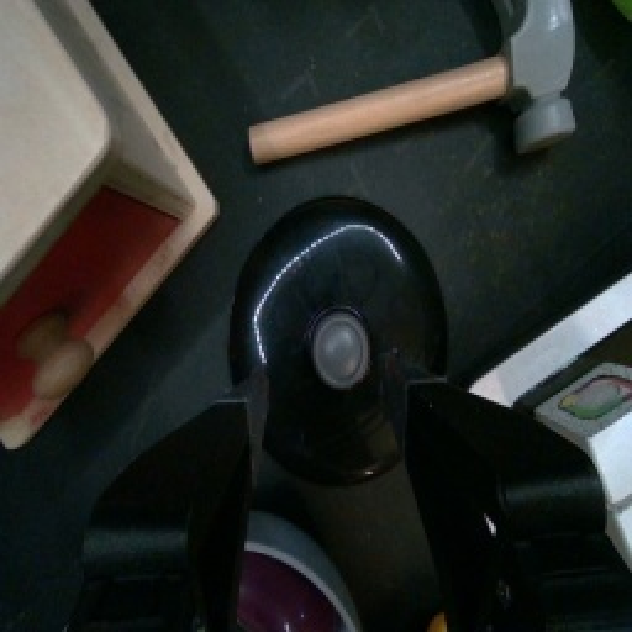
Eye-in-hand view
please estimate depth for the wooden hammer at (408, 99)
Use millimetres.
188
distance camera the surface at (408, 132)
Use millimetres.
205
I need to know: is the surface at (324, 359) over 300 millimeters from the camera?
Nope
